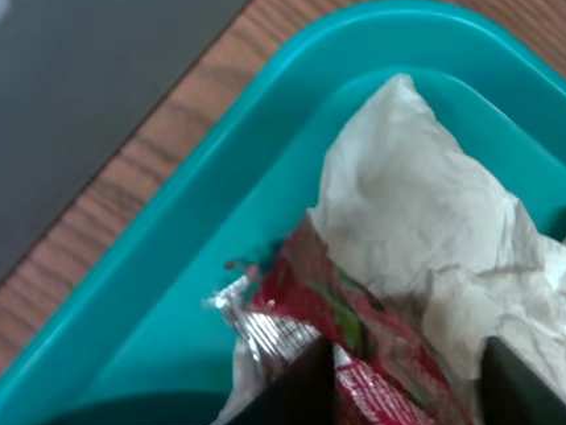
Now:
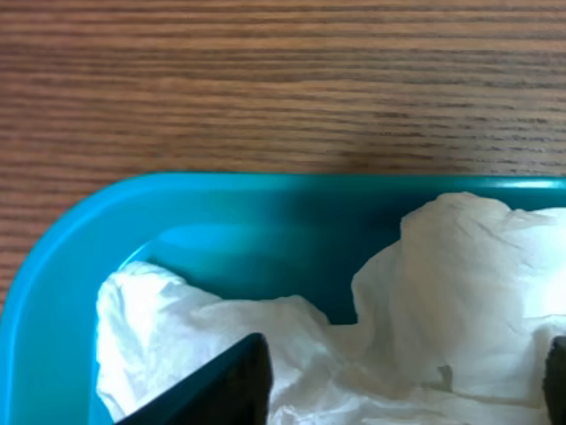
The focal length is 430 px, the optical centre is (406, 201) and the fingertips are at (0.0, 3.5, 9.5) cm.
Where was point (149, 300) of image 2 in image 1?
[413, 114]
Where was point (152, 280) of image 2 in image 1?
[416, 100]
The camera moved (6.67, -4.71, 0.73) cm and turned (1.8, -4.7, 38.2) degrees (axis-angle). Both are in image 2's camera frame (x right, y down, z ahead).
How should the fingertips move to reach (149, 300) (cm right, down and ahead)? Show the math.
In image 1: (413, 114)
Lens distortion: small
Without the rotation = (413, 114) rotated by (-1.8, 4.7, -38.2) degrees = (395, 130)
Shift in x = 395 - 149 = 246 px
Pixels from centre = 395 - 406 = -11 px
Depth = (focal length * move right - pixels from centre * move ahead) / shift = (430 * 6.67 - (-11) * 0.73) / 246 = (2868.1 - (-8.03)) / 246 = 2876.13 / 246 = 11.7 cm
Right of the camera = (x - centre x) * depth / focal length = (149 - 406) * 11.7 / 430 = -7.0 cm
Down from the camera = (y - centre y) * depth / focal length = (300 - 201) * 11.7 / 430 = 2.7 cm
From the fingertips = (right, down, depth) - fingertips = (-7.0, 2.7, 11.7) - (0.0, 3.5, 9.5) = (-7.0, -0.8, 2.2) cm
Between the fingers? no
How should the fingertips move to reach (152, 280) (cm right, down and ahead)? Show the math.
In image 1: (416, 100)
Lens distortion: small
Without the rotation = (416, 100) rotated by (-1.8, 4.7, -38.2) degrees = (389, 117)
Shift in x = 389 - 152 = 237 px
Pixels from centre = 389 - 406 = -17 px
Depth = (focal length * move right - pixels from centre * move ahead) / shift = (430 * 6.67 - (-17) * 0.73) / 237 = (2868.1 - (-12.41)) / 237 = 2880.51 / 237 = 12.2 cm
Right of the camera = (x - centre x) * depth / focal length = (152 - 406) * 12.2 / 430 = -7.2 cm
Down from the camera = (y - centre y) * depth / focal length = (280 - 201) * 12.2 / 430 = 2.2 cm
From the fingertips = (right, down, depth) - fingertips = (-7.2, 2.2, 12.2) - (0.0, 3.5, 9.5) = (-7.2, -1.3, 2.7) cm
Between the fingers? no
